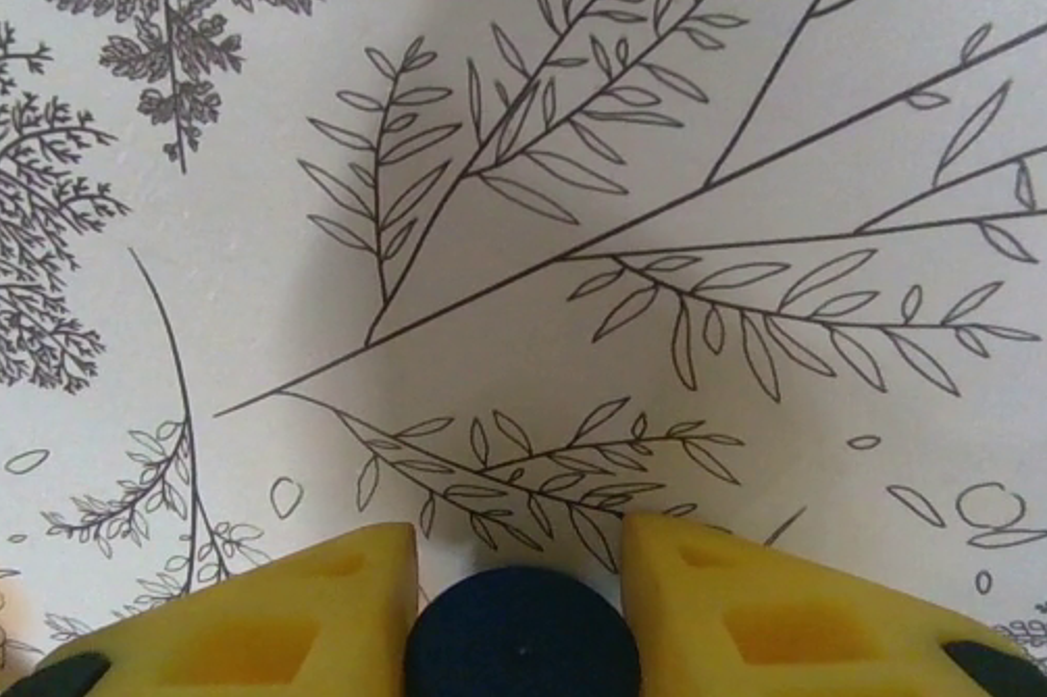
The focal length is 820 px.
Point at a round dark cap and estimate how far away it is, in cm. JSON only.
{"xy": [521, 662], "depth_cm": 8.3}
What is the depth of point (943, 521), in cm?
8.1
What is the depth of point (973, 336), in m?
0.07
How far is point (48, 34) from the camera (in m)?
0.08
